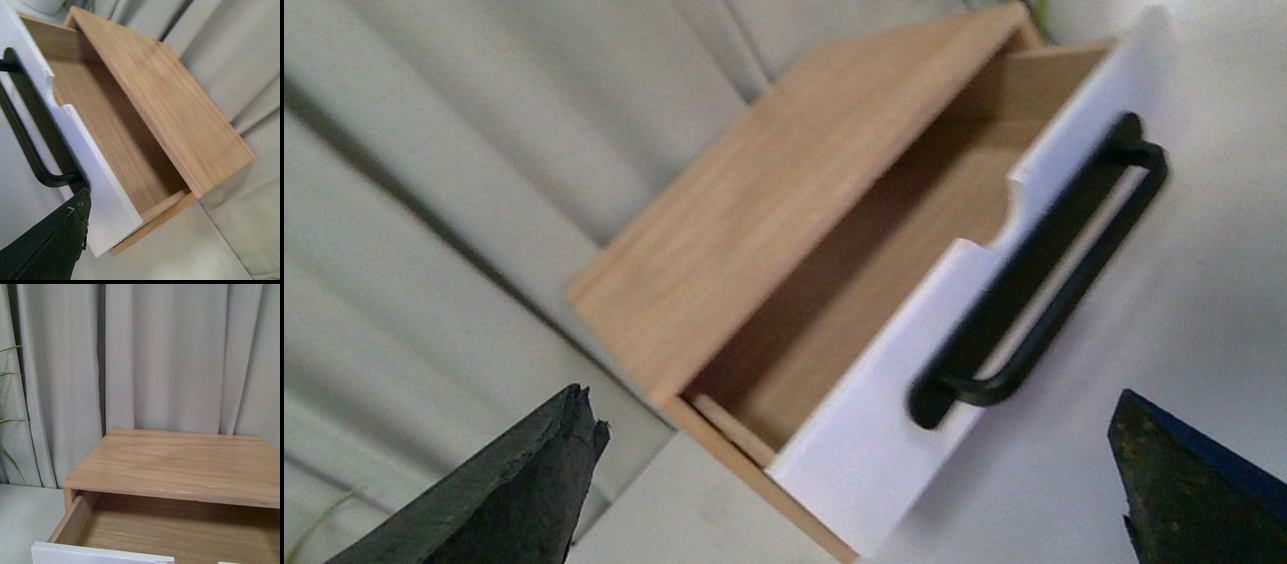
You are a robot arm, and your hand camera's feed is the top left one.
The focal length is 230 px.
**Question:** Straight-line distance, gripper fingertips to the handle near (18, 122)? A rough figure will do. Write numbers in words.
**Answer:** two hundred millimetres

